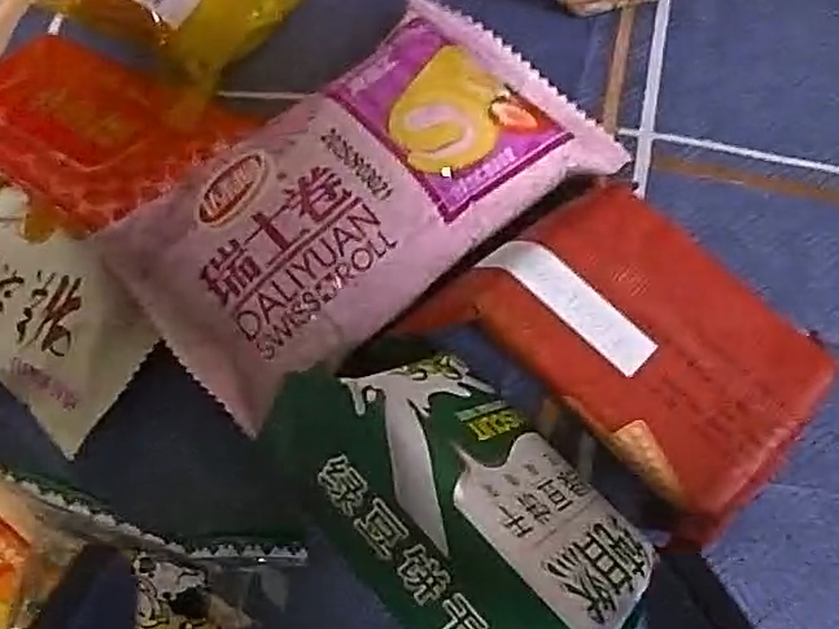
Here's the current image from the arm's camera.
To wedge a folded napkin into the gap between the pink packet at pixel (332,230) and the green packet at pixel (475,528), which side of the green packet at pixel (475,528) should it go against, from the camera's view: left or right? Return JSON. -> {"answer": "left"}
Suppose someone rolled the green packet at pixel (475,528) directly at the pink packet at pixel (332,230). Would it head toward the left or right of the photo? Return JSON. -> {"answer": "left"}
